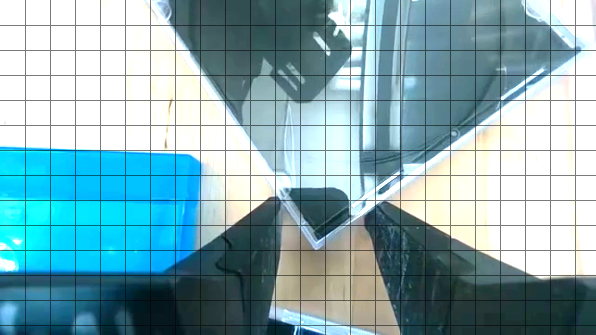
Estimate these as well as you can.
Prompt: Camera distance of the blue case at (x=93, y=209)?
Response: 100 mm

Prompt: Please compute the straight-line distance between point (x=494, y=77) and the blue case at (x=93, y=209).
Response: 146 mm

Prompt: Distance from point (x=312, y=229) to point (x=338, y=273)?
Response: 16 mm

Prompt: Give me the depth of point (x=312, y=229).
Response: 101 mm

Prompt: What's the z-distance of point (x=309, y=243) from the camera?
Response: 101 mm

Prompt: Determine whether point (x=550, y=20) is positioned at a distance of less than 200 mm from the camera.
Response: yes

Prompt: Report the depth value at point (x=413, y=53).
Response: 110 mm

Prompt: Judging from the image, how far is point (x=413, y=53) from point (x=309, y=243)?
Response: 78 mm

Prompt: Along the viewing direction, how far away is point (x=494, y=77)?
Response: 107 mm

